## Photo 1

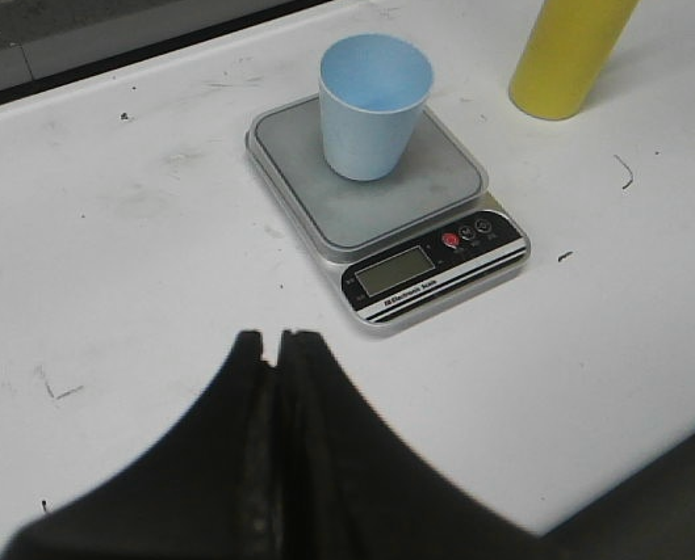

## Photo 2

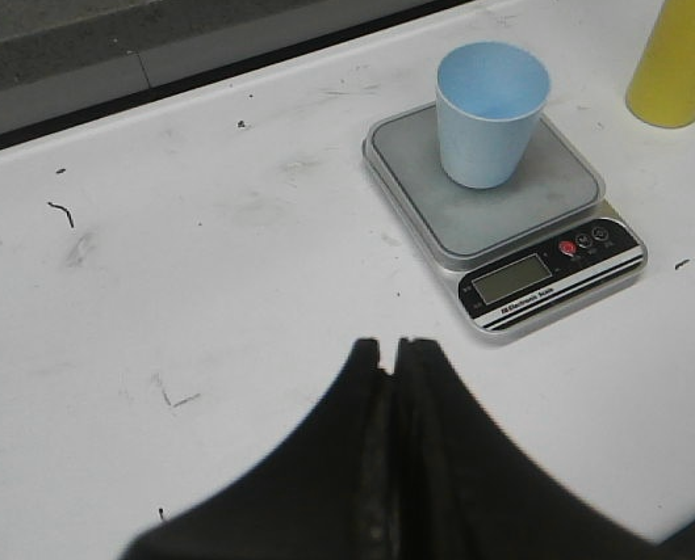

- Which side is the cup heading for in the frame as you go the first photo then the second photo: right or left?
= right
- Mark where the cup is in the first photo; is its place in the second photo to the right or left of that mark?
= right
